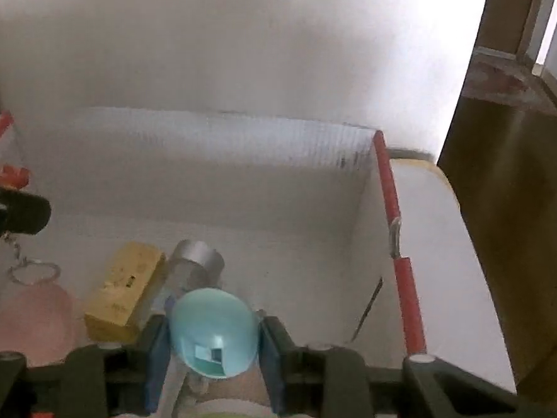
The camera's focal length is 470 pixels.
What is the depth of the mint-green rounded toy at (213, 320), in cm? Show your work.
Actual size: about 2.7 cm
Edges: (213, 288), (213, 378)
Size in the image = 378 - 288 = 90 px
Depth = focal length * actual size / size in the image = 470 * 2.7 / 90 = 14.1 cm
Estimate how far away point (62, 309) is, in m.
0.31
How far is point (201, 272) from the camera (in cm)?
32.1
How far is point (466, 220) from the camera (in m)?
1.49
